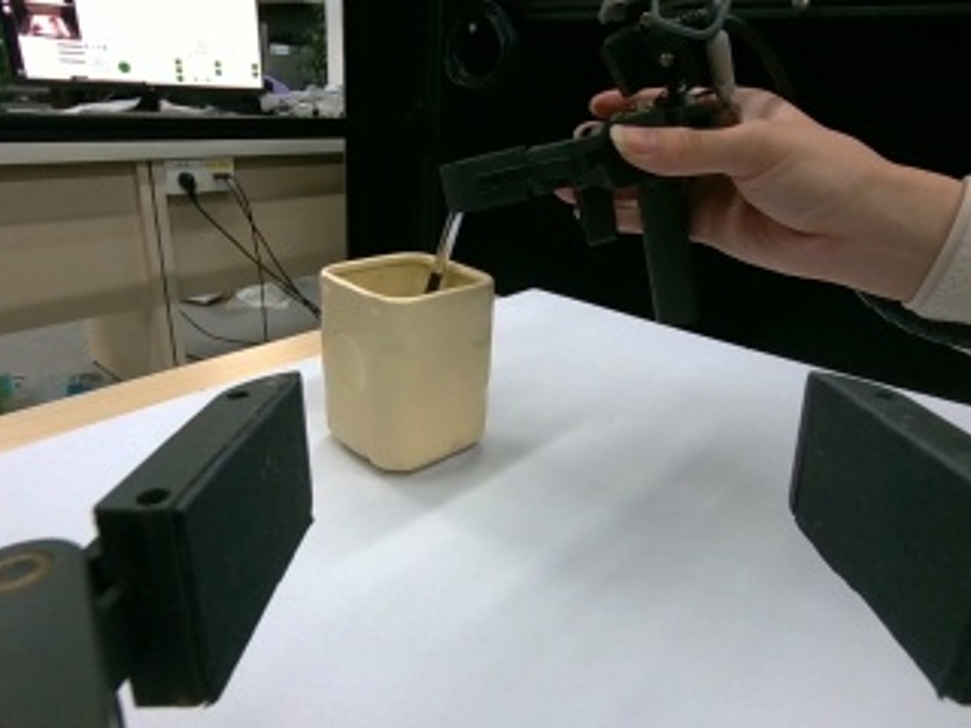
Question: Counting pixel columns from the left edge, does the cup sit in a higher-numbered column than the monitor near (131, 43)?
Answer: yes

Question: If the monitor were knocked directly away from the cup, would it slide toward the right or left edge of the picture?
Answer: left

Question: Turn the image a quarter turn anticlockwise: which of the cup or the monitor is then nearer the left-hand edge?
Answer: the monitor

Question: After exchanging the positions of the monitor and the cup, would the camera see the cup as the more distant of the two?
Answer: yes

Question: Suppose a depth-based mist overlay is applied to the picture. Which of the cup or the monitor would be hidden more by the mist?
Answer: the monitor

